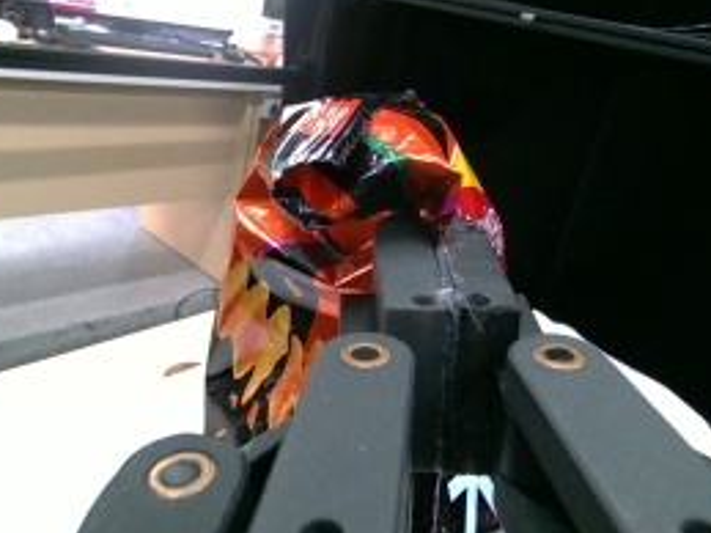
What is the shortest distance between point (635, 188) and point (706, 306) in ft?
0.845

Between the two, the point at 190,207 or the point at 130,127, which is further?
the point at 190,207

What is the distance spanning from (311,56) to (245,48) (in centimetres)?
66.1

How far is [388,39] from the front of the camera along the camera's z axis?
145.3 cm

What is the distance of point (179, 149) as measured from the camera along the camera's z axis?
5.885ft

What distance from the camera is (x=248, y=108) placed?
1880 mm

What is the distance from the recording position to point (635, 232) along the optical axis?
1.158 metres

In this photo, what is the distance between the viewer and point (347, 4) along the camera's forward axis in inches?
56.53

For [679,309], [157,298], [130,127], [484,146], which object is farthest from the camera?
[157,298]

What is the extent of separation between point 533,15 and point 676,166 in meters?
0.395

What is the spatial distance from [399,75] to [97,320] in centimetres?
112.8

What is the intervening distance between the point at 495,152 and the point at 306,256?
124.7cm

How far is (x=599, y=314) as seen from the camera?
1238 millimetres

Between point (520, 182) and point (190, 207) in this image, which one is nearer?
point (520, 182)

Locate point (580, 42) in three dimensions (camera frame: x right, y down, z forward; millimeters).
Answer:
(442, -439, 1147)

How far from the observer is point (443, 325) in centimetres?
8.6

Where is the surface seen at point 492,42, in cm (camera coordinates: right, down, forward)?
(29.8, -48.5, 127.2)

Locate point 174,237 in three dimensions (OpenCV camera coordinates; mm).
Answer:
(-683, -110, 2261)

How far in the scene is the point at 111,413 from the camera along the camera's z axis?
43.1cm

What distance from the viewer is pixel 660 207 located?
1121 millimetres

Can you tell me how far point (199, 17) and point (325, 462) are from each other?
2.155m

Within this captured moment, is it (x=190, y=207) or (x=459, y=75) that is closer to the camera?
(x=459, y=75)

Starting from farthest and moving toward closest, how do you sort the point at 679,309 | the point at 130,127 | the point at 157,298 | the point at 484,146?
1. the point at 157,298
2. the point at 130,127
3. the point at 484,146
4. the point at 679,309
